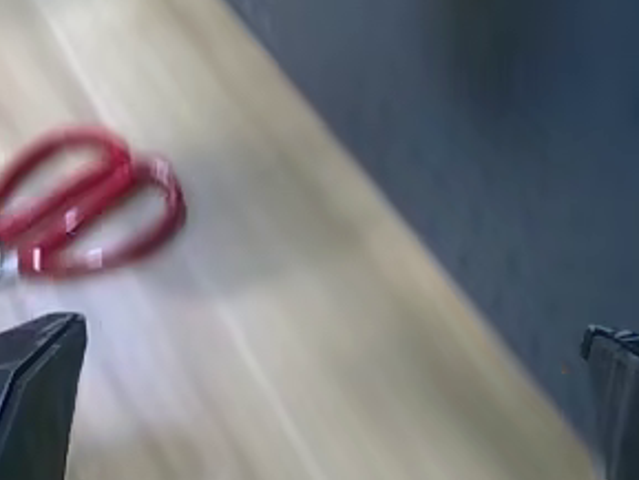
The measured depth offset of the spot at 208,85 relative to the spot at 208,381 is 13.2 centimetres.
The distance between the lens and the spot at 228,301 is 38.7 centimetres.
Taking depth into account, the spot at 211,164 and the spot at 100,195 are 6.0 centimetres apart.
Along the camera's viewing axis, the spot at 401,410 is 35.0 centimetres out.
